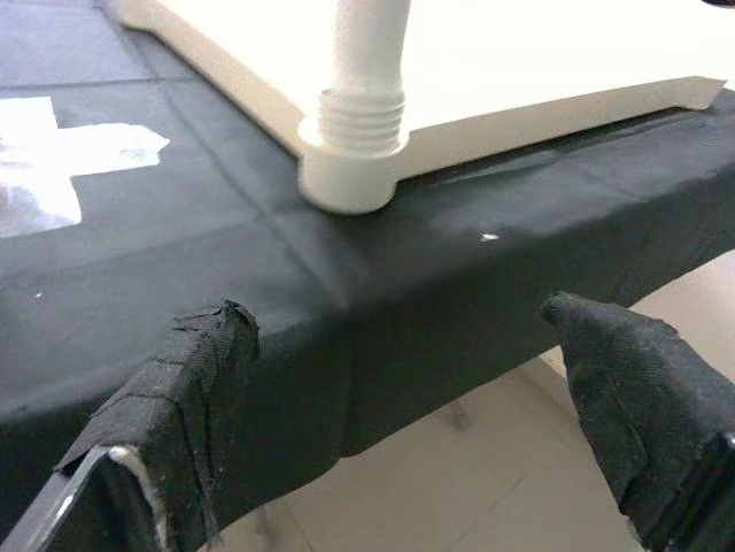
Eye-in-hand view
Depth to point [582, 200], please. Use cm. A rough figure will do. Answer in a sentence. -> The depth of point [582, 200] is 30 cm.
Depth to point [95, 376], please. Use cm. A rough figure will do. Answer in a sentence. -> The depth of point [95, 376] is 16 cm.
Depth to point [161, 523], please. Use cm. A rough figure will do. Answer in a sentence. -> The depth of point [161, 523] is 6 cm.
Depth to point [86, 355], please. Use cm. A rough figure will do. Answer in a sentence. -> The depth of point [86, 355] is 17 cm.
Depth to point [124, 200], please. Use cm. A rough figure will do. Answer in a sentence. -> The depth of point [124, 200] is 24 cm.
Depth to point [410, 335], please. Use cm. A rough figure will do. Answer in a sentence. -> The depth of point [410, 335] is 23 cm.
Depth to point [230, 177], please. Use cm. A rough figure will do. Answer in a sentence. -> Point [230, 177] sits 27 cm from the camera.
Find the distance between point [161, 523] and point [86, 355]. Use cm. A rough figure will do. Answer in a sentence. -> A string stretched from point [161, 523] to point [86, 355] would measure 12 cm.
